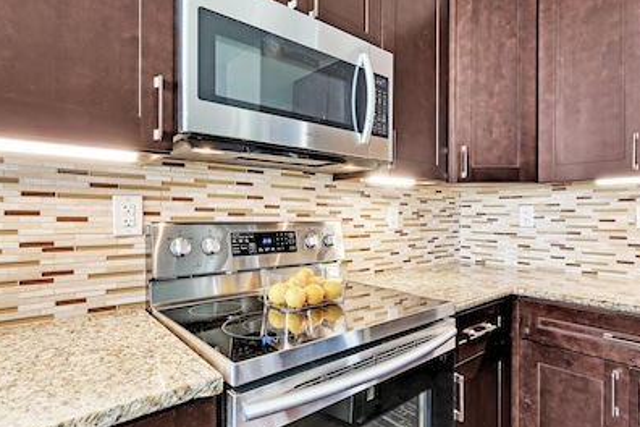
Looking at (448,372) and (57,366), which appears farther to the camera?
(448,372)

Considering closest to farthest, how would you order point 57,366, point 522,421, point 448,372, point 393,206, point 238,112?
1. point 57,366
2. point 238,112
3. point 448,372
4. point 522,421
5. point 393,206

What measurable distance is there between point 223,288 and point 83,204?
490 millimetres

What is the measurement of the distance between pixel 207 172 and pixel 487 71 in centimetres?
134

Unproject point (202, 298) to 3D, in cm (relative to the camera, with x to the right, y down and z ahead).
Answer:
(-37, 28, 144)

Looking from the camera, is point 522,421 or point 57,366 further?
point 522,421

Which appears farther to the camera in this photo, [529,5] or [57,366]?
[529,5]

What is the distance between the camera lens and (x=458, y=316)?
58.1 inches

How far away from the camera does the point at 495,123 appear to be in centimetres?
195

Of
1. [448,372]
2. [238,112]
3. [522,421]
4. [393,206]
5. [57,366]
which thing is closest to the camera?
[57,366]

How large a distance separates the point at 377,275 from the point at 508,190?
92cm

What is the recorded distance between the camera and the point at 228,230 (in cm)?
152

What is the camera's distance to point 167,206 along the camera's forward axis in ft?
4.75

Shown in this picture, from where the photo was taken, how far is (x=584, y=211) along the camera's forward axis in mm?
2030

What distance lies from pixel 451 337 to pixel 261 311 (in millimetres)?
599

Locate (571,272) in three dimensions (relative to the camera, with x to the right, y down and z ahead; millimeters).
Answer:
(1267, 297, 2070)

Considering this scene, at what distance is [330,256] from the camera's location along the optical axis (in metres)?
1.80

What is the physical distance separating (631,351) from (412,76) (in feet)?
4.26

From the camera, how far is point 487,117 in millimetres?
1947

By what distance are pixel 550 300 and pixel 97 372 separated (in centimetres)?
150

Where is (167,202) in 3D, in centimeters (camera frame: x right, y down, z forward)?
(-49, -3, 145)

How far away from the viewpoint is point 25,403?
2.46 feet

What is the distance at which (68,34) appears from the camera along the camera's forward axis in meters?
0.95
